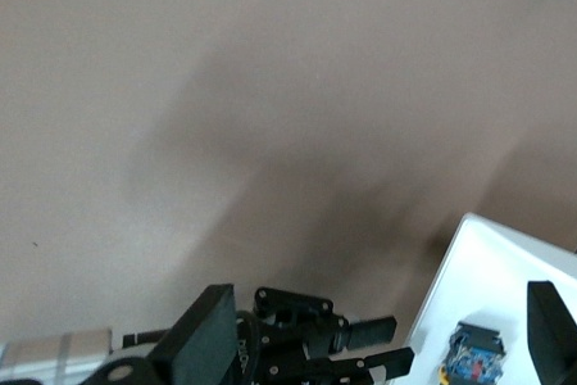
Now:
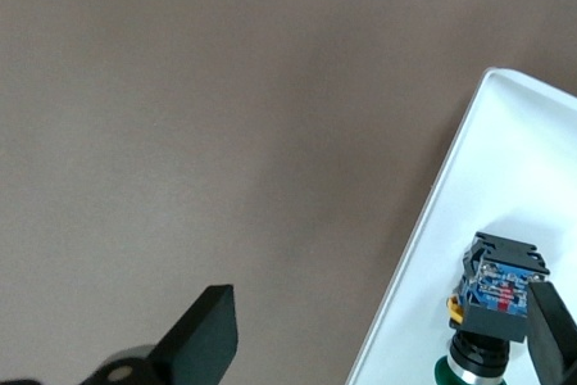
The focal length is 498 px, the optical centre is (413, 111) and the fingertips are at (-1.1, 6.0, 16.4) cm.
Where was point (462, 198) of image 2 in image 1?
[448, 299]
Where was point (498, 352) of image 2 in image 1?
out of view
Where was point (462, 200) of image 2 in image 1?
[448, 301]
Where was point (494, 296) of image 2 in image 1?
[469, 369]
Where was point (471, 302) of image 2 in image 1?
[453, 373]
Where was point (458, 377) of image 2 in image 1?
out of view
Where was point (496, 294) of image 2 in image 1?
[471, 368]
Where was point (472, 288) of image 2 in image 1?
[454, 363]
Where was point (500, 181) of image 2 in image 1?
[474, 288]
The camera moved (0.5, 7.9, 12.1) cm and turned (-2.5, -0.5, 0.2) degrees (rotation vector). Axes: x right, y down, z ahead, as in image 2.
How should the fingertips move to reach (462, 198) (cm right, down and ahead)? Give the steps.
In image 1: (448, 299)
Lens distortion: small
With the camera's turn undone = (448, 299) rotated by (2.5, 0.5, -0.2) degrees = (452, 275)
Parallax in y = 275 - 198 = 77 px
Pixels from centre = 275 - 111 = 164 px
Depth = (focal length · move down - pixels from centre · move ahead) / parallax = (498 · 7.9 - 164 · 12.1) / 77 = (3934.2 - 1984.4) / 77 = 1949.8 / 77 = 25.3 cm
Right of the camera = (x - centre x) · depth / focal length = (462 - 413) · 25.3 / 498 = 2.5 cm
Down from the camera = (y - centre y) · depth / focal length = (198 - 111) · 25.3 / 498 = 4.4 cm
From the fingertips = (right, down, depth) - fingertips = (2.5, 4.4, 25.3) - (-1.1, 6.0, 16.4) = (3.6, -1.6, 8.9) cm
Would closing now pinch that exact spot? no
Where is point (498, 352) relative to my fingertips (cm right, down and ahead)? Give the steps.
In image 1: out of view, so can't triangulate
Depth ≈ 23.2 cm
Right of the camera = (x - centre x) · depth / focal length = (498 - 413) · 23.2 / 498 = 4.0 cm
Down from the camera = (y - centre y) · depth / focal length = (352 - 111) · 23.2 / 498 = 11.2 cm
From the fingertips = (right, down, depth) - fingertips = (4.0, 11.2, 23.2) - (-1.1, 6.0, 16.4) = (5.1, 5.2, 6.8) cm
Would closing now pinch that exact spot? no
